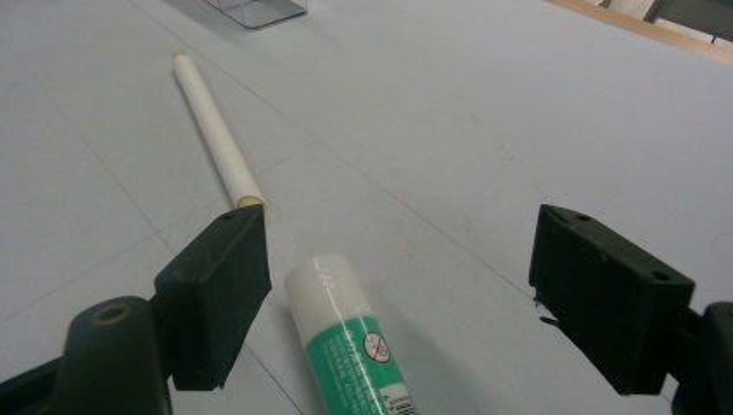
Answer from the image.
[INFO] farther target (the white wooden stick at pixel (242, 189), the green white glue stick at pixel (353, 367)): the white wooden stick
